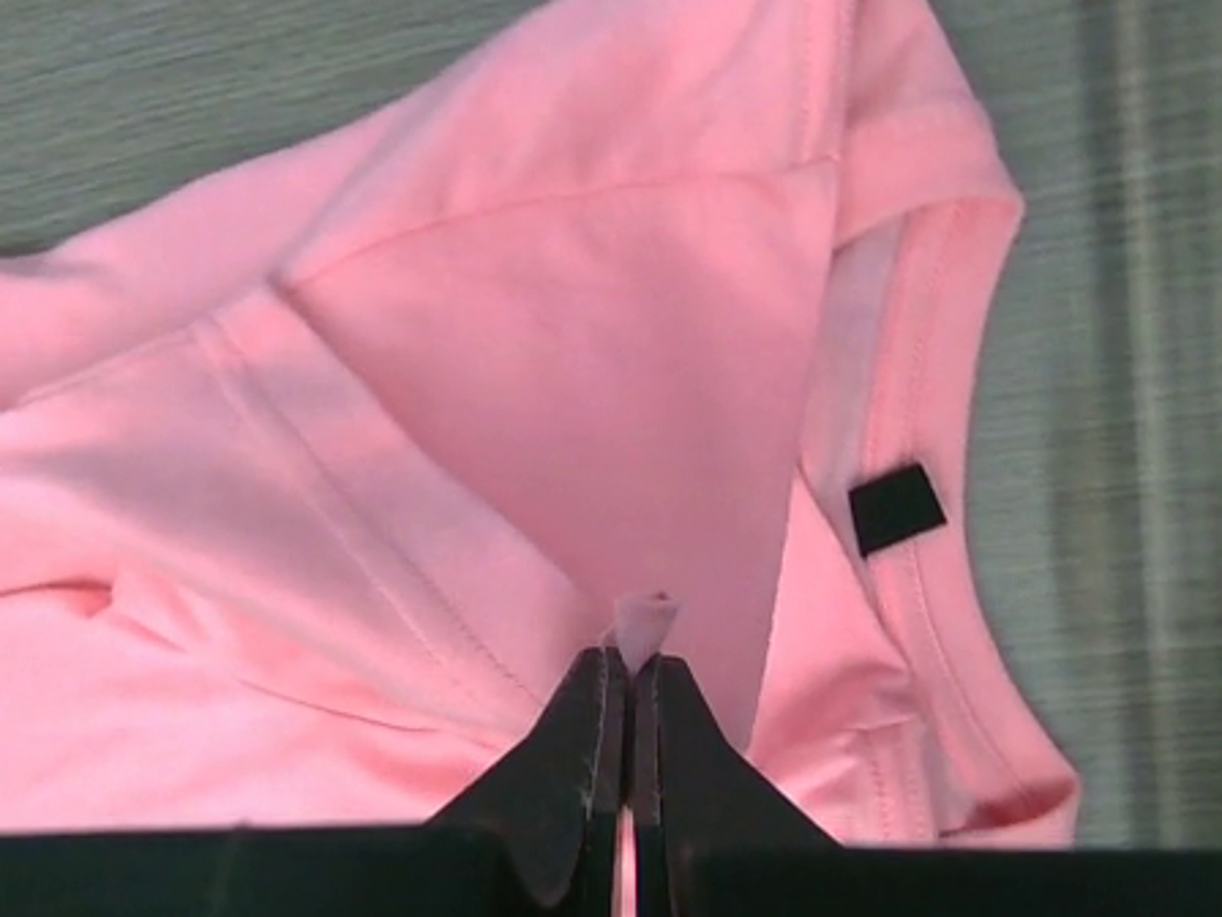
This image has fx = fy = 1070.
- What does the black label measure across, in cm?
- About 1.9cm.
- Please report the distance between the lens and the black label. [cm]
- About 24.7cm.
